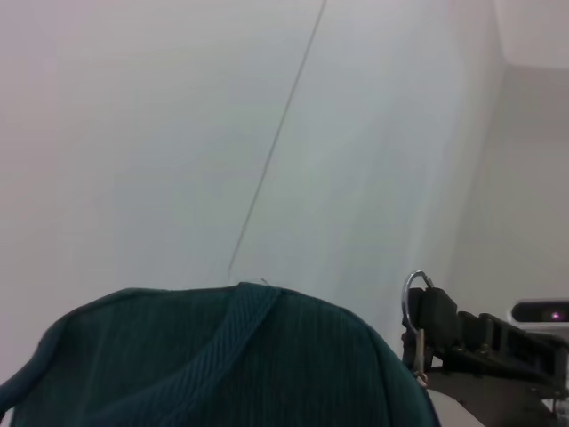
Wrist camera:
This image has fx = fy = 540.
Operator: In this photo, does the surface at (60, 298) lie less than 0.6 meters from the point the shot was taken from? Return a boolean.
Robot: true
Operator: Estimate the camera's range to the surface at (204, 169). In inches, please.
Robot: roughly 22.1 inches
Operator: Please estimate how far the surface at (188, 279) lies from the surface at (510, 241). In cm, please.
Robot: roughly 107.2 centimeters
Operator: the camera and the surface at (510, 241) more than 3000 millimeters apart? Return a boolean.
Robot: false
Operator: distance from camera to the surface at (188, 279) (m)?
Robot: roughly 0.579 meters
